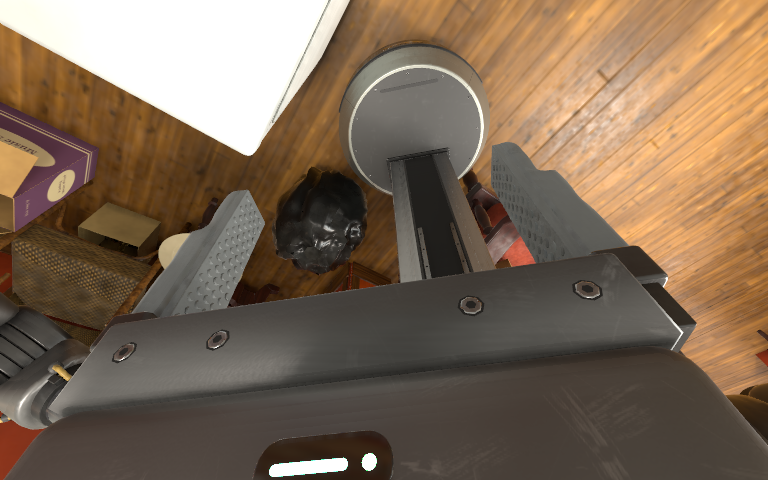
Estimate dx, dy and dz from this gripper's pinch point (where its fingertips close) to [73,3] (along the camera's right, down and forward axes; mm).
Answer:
(-391, -278, 261)

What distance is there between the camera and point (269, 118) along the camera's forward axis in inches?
20.29

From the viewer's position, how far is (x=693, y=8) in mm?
1134

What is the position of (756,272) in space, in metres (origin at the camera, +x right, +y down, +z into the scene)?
(2.286, 0.199, 1.976)

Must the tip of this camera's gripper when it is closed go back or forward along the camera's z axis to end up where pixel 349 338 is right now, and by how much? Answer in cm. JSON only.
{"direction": "back", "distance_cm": 9.1}

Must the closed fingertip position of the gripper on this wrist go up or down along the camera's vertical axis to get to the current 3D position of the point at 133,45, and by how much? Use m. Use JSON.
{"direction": "up", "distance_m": 0.242}

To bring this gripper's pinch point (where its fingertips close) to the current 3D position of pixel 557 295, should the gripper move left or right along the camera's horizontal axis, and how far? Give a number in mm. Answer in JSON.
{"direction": "right", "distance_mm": 38}

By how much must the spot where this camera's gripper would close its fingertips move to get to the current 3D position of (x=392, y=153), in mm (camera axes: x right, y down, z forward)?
(38, -291, 1024)

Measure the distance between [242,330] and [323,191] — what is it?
1180 millimetres

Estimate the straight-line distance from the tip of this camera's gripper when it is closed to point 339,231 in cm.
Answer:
107.2

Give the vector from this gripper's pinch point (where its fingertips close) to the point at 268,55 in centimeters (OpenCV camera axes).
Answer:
(-15.6, -23.5, 30.2)

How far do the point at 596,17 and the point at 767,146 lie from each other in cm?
110.1

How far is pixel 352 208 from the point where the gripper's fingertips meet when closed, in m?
1.114

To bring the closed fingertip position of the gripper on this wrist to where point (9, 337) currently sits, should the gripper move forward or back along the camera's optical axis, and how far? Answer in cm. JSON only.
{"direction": "forward", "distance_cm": 23.9}

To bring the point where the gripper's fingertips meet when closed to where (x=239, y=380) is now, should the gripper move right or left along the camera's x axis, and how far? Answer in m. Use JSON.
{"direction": "left", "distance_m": 0.019}

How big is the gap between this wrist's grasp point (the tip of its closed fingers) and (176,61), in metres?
0.476

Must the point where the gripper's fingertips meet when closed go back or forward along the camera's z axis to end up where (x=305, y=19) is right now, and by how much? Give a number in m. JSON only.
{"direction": "forward", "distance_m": 0.278}

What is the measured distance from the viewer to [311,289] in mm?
1979

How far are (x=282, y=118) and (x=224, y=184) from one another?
0.450 metres

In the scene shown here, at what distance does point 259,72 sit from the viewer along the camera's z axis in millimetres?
466
